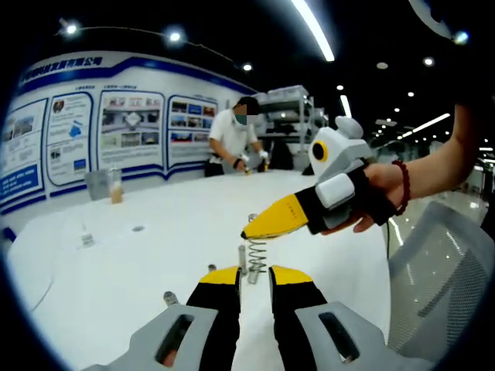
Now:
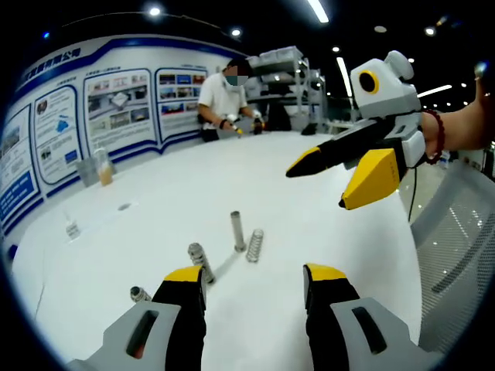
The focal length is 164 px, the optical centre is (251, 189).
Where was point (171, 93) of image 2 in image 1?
[181, 121]
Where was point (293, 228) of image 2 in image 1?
[286, 260]
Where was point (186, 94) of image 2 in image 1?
[196, 125]
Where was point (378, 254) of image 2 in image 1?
[354, 281]
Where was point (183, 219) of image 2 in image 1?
[195, 247]
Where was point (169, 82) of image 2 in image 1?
[181, 110]
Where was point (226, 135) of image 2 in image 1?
[231, 171]
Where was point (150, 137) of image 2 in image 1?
[157, 162]
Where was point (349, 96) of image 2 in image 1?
hidden
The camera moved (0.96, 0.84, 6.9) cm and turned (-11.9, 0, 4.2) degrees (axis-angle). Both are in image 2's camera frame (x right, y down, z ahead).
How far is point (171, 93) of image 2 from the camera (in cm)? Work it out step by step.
Same point in image 1: (181, 121)
Lens distortion: too large to triangulate
Depth by eye ≈ 183.4 cm
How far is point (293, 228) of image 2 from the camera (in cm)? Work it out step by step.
Same point in image 1: (286, 260)
Lens distortion: too large to triangulate
Depth by eye ≈ 24.4 cm
